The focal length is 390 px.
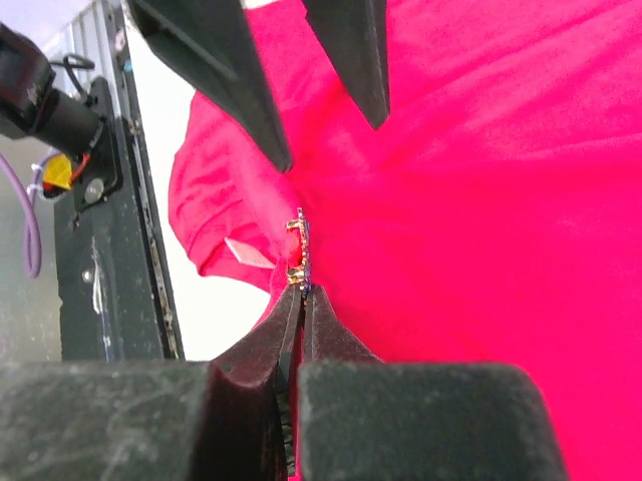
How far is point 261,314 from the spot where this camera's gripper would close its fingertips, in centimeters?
16.6

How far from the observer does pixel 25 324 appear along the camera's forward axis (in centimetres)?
43.4

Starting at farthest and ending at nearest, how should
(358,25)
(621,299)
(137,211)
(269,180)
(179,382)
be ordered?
1. (137,211)
2. (269,180)
3. (621,299)
4. (358,25)
5. (179,382)

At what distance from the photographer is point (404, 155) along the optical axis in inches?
11.40

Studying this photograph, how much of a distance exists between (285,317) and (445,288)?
0.163 meters

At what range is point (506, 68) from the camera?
0.277m

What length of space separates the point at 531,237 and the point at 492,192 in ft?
0.121

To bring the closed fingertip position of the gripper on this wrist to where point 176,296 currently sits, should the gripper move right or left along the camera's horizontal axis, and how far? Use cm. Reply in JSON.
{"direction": "left", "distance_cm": 12.7}

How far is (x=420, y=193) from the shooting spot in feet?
0.885

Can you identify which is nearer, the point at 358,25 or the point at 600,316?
the point at 358,25

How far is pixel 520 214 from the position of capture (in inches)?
9.51

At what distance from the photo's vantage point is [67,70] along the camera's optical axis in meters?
0.492

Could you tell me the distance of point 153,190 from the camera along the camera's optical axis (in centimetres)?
41.5

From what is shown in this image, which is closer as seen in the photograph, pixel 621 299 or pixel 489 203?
pixel 621 299

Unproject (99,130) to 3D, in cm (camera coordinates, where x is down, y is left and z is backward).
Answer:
(-13.6, 27.1, -46.9)

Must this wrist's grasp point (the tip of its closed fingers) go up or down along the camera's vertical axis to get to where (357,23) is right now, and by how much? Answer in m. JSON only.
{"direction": "up", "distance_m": 0.103}

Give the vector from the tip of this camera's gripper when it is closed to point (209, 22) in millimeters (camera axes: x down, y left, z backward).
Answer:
(-87, 29, 30)

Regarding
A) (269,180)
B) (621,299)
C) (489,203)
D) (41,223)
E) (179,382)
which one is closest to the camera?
(179,382)

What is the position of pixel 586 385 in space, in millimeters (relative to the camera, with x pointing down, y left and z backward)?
(74, -136, -202)

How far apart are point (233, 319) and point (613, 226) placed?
10.42 inches

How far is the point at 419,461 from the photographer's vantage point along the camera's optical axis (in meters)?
0.029

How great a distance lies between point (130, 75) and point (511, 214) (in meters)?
0.498

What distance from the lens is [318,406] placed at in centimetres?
3.1

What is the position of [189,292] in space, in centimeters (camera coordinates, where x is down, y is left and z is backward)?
(4.3, 11.9, -34.6)

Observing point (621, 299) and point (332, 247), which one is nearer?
point (621, 299)

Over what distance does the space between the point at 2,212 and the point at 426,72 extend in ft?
1.903

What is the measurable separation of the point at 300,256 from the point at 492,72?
0.749 ft
